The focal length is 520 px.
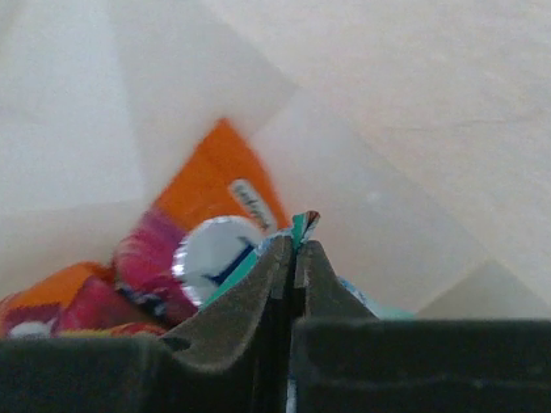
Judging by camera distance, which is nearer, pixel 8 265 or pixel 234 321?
pixel 234 321

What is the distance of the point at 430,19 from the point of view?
8.00 inches

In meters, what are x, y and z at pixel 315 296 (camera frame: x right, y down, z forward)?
(0.008, 0.017, 0.097)

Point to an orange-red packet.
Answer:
(205, 198)

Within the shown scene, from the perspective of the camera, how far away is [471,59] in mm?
204

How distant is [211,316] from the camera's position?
9.0 centimetres

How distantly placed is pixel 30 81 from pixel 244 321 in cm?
19.6

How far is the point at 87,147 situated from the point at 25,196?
0.113 ft

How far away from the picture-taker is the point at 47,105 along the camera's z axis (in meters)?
0.237

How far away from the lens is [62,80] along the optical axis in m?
0.243

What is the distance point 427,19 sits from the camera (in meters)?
0.204

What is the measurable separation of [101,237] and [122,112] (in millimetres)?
63

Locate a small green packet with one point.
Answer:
[240, 274]

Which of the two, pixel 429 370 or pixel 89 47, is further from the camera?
pixel 89 47

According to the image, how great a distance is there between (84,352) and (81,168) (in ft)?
0.712

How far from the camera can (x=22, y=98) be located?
23.2 cm

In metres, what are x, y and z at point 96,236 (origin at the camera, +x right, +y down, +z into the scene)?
(-0.078, 0.013, 0.232)

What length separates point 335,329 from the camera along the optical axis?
35 millimetres

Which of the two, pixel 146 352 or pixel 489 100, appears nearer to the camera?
pixel 146 352
